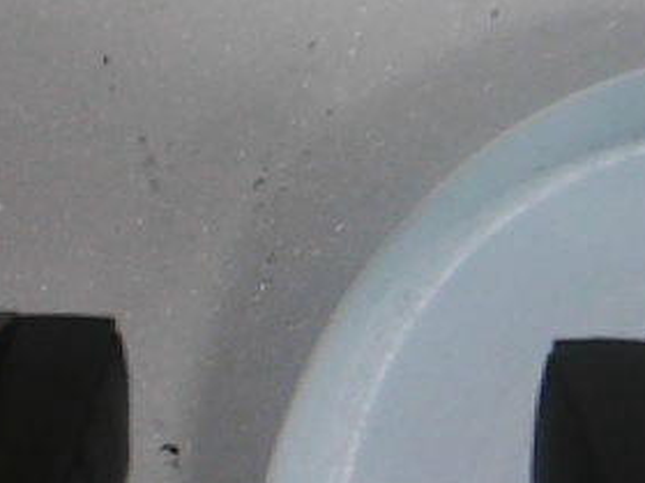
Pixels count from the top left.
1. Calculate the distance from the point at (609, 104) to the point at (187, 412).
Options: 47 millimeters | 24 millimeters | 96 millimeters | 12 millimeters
96 millimeters
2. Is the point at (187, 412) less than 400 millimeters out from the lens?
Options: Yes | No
Yes
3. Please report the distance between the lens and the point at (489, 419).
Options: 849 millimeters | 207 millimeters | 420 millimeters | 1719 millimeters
207 millimeters
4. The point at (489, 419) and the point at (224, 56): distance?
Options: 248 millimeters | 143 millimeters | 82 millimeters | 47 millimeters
82 millimeters
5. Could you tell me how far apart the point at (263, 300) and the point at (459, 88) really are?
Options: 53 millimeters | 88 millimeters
53 millimeters
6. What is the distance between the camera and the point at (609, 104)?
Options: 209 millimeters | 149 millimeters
209 millimeters
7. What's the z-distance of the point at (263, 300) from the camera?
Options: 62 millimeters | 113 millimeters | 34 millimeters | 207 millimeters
207 millimeters
